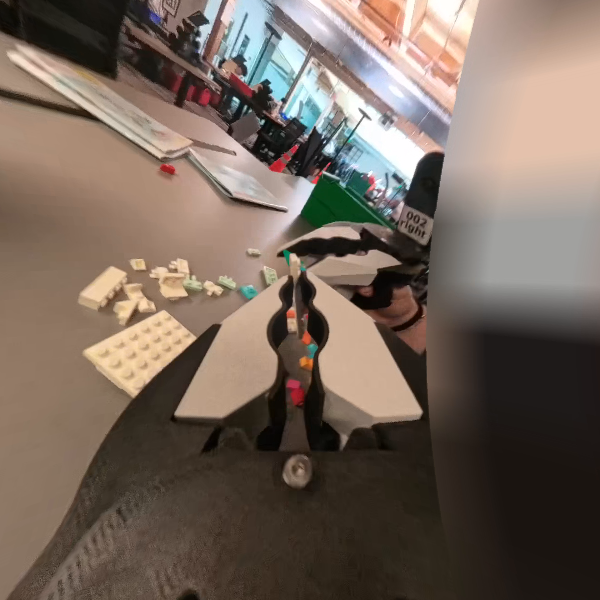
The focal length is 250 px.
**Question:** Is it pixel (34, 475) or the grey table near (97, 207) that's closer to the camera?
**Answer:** The nearer to the camera, of pixel (34, 475) and the grey table near (97, 207), is pixel (34, 475).

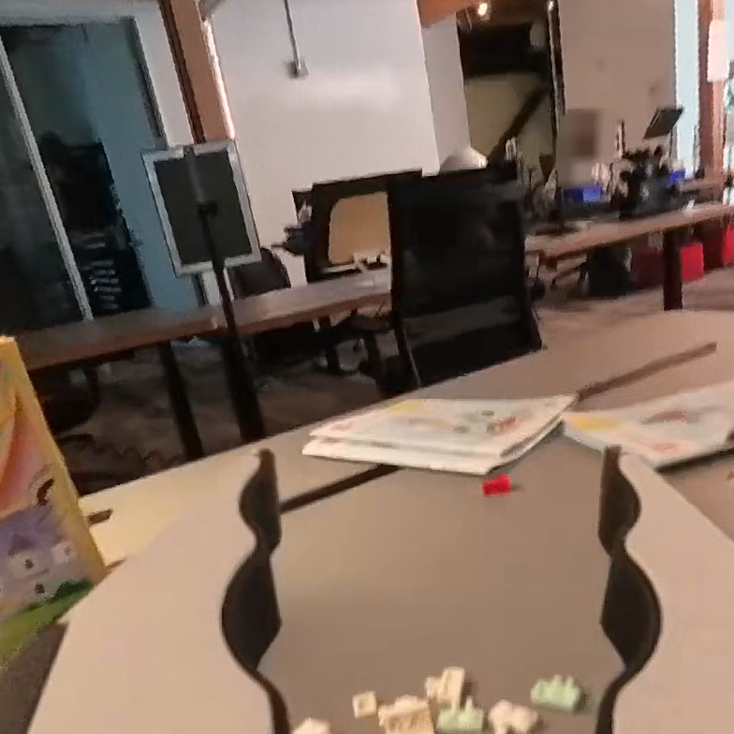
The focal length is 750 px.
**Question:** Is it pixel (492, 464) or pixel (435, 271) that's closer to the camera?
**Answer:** The nearer to the camera, of pixel (492, 464) and pixel (435, 271), is pixel (492, 464).

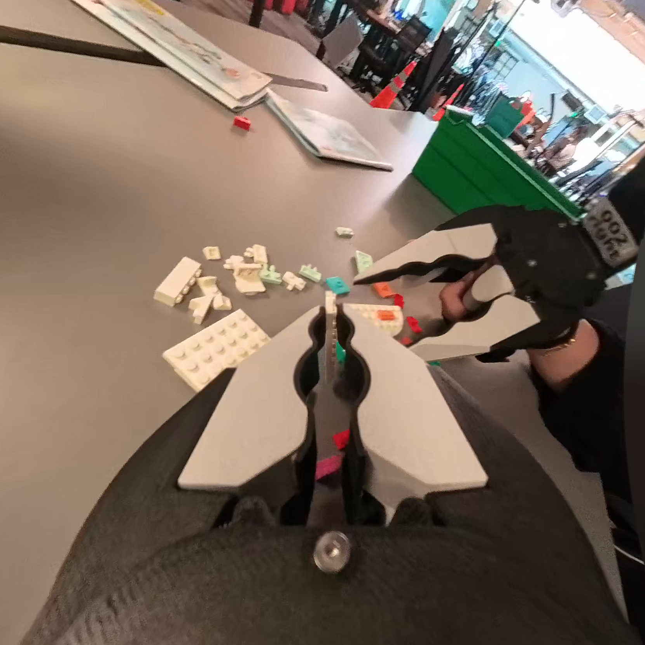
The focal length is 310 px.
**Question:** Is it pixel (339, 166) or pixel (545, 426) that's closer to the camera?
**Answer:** The nearer to the camera, of pixel (339, 166) and pixel (545, 426), is pixel (545, 426).

